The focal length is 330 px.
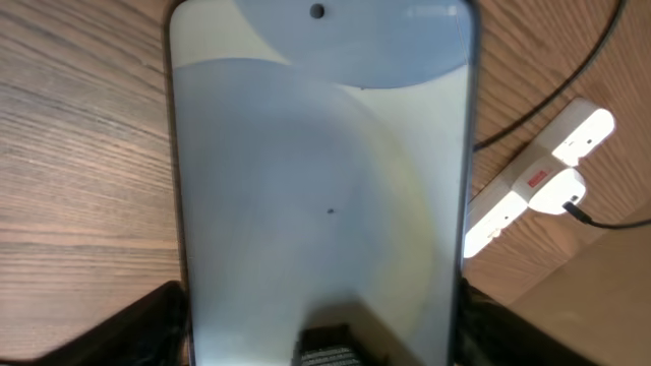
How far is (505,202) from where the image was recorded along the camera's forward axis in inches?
13.72

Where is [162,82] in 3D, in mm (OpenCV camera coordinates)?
(-92, -57, 184)

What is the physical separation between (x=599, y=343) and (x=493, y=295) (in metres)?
0.177

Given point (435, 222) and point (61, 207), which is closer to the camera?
point (435, 222)

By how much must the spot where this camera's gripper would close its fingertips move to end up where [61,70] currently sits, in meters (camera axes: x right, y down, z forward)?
(-0.132, -0.091, 0.069)

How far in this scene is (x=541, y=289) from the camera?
643 mm

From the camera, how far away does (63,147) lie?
0.619ft

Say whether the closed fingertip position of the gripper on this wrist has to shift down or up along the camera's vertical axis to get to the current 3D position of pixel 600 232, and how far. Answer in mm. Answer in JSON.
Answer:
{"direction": "down", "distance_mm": 53}

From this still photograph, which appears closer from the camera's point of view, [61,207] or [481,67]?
[61,207]

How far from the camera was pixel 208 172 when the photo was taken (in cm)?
8.0

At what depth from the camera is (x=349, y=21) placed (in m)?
0.073

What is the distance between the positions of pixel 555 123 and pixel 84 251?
42.4 cm

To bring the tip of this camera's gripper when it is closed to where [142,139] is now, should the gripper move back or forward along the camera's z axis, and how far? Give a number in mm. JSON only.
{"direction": "forward", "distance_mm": 106}

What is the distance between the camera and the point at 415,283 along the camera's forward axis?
0.087m

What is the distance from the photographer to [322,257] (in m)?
0.086

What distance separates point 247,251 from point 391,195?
0.039m

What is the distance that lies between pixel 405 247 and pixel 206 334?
0.196 ft

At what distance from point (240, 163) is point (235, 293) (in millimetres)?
35

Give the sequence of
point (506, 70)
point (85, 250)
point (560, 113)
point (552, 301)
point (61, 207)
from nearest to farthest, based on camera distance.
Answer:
point (61, 207)
point (85, 250)
point (506, 70)
point (560, 113)
point (552, 301)

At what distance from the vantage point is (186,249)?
8.6 centimetres

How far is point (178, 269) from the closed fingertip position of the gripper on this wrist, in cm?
23.2

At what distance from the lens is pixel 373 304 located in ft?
0.291

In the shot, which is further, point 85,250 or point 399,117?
point 85,250

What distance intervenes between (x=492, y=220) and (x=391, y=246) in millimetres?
325

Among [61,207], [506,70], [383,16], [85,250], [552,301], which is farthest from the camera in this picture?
[552,301]

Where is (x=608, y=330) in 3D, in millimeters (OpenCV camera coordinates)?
(477, 249, 553)

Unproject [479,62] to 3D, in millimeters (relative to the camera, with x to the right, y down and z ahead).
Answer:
(116, -92, 249)
